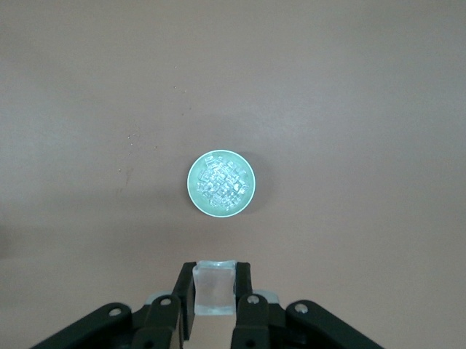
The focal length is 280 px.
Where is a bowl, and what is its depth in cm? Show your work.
Location: (220, 176)
Opposite edges: (187, 183), (255, 183)
Apparent size = 255 - 187 = 68 px
Actual size ≈ 13.6 cm
Depth = focal length × actual size / apparent size = 280 × 13.6 / 68 = 56.0 cm
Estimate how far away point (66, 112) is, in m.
0.599
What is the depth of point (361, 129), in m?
0.594
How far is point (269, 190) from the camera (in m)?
0.609
